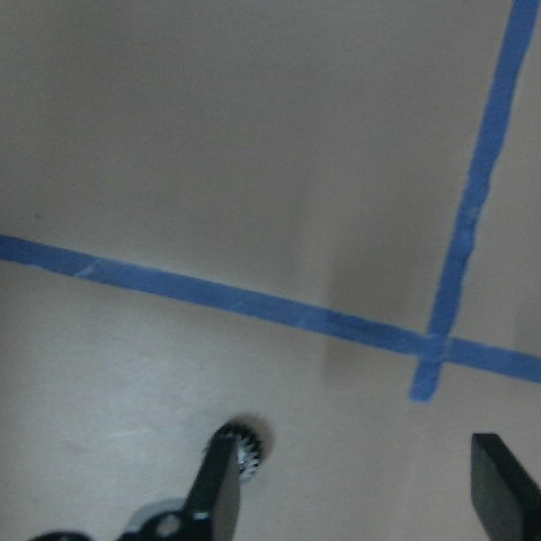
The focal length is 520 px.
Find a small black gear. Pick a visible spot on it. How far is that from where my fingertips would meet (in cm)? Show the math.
Where the fingertips would meet: at (353, 459), depth: about 16.0 cm
Small black gear: at (248, 440), depth: about 22.2 cm
Forward = object depth - fingertip depth = 22.2 - 16.0 = 6.2 cm
Right of the fingertips: about -4.0 cm
Down from the fingertips: about 1.4 cm
Straight-line distance = sqrt(forward^2 + right^2 + down^2) = sqrt(6.2^2 + (-4.0)^2 + 1.4^2) = 7.5 cm
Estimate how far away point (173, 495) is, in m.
0.23
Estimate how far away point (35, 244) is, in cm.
22.1
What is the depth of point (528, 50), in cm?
20.6
